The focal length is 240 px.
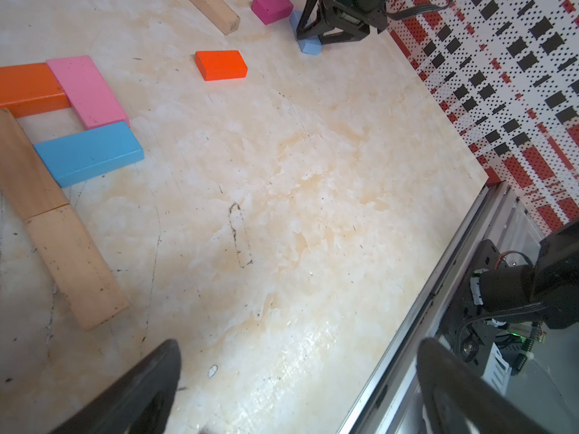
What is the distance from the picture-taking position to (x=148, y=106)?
0.748ft

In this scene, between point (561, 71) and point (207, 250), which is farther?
point (561, 71)

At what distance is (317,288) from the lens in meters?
0.239

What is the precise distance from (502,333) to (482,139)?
14.79 inches

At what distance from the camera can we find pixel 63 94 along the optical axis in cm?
18.9

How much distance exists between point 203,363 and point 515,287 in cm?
33.5

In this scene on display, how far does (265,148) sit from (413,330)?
0.841 ft

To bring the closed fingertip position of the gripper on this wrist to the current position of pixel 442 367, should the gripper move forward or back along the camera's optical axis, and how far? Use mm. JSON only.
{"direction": "back", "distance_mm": 19}

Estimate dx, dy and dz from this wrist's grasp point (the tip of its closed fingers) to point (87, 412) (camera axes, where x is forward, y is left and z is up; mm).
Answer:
(-31, 56, 3)

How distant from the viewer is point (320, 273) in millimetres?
246

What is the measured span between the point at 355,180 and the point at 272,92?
14.6 centimetres

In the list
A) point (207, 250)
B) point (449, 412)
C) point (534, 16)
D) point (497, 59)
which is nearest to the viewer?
point (449, 412)

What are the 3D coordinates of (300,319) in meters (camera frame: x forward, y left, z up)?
(0.222, -0.011, -0.087)

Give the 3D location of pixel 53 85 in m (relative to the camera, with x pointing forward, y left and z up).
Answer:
(0.187, 0.175, 0.091)

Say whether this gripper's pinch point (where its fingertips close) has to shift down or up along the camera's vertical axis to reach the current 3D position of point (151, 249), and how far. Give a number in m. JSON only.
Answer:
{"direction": "up", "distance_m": 0.027}

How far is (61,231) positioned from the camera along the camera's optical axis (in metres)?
0.162

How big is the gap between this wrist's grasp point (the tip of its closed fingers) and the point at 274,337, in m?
0.122

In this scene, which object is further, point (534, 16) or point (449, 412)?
point (534, 16)

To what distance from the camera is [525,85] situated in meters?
0.423

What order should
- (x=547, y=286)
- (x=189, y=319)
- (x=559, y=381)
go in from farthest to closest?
(x=559, y=381) > (x=547, y=286) > (x=189, y=319)

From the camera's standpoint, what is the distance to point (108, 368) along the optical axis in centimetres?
16.0

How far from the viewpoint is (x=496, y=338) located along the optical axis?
0.310 meters

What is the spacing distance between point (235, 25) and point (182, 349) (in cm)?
33.1

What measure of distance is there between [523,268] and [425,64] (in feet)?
1.446

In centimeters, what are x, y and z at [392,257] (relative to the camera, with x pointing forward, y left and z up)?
(29.5, -12.7, -4.6)

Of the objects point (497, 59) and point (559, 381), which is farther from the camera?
point (497, 59)

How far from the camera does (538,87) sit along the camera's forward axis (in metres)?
0.413
